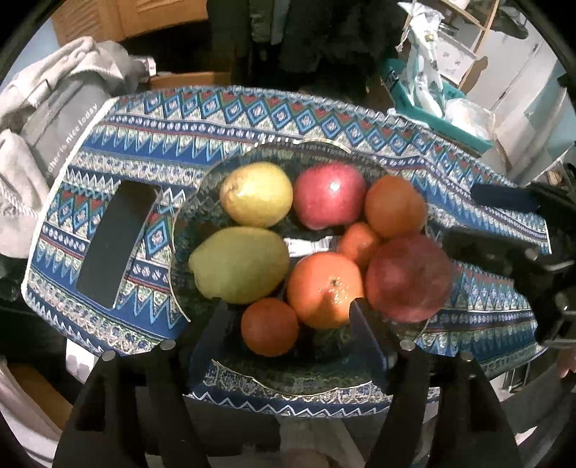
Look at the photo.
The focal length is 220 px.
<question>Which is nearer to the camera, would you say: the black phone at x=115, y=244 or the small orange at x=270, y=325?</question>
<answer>the small orange</answer>
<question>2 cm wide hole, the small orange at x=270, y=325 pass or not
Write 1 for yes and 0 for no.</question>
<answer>0</answer>
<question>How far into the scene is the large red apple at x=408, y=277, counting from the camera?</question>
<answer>about 13.4 cm</answer>
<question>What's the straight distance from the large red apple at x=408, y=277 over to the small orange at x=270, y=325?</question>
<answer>about 10.4 cm</answer>
